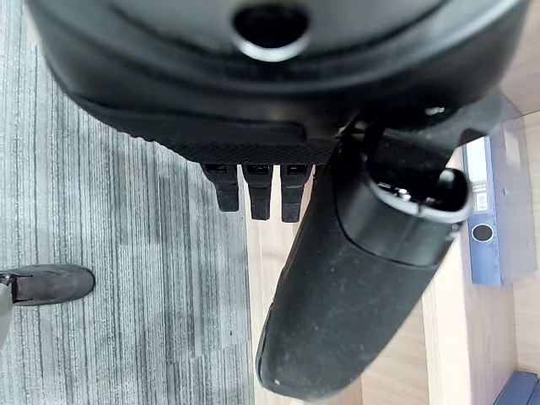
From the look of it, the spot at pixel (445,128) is sixty millimetres from the camera.
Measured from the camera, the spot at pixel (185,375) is five hundred eighty-nine millimetres away.
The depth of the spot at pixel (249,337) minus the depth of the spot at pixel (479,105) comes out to six hundred thirty millimetres.
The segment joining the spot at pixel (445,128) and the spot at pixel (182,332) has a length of six hundred sixty-six millimetres.
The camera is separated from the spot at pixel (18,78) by four hundred sixty-two millimetres.
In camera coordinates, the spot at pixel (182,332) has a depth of five hundred ninety-two millimetres.
